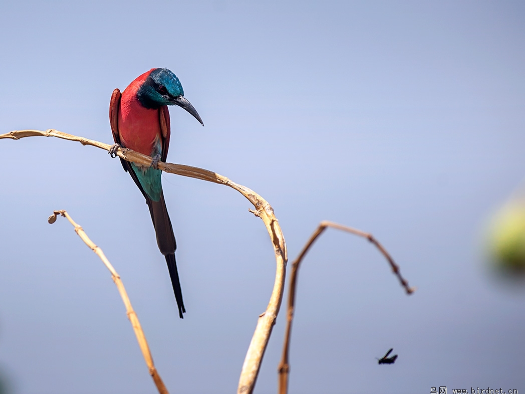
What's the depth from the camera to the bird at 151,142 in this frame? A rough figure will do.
76 cm

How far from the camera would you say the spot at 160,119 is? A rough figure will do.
76 cm

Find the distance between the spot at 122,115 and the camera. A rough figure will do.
75 cm

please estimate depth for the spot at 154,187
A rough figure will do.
73 cm

